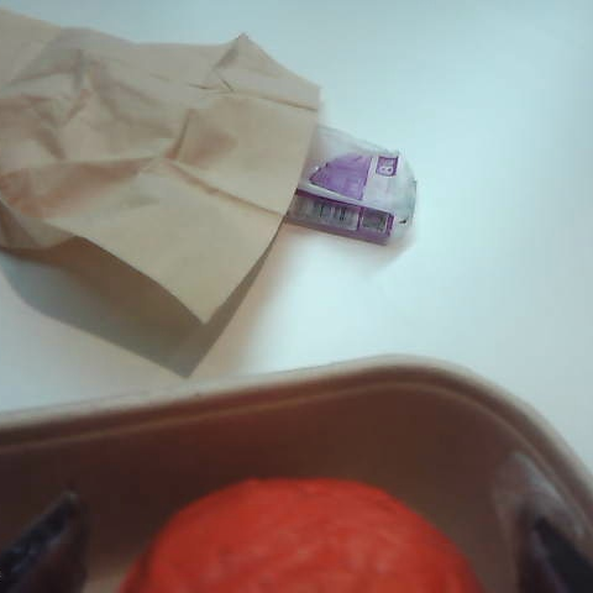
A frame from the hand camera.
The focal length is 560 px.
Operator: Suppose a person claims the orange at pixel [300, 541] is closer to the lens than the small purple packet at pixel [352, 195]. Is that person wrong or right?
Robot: right
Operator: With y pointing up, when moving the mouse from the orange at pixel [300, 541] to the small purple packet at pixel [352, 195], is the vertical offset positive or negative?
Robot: positive
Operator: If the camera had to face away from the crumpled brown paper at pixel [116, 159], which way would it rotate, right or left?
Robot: right
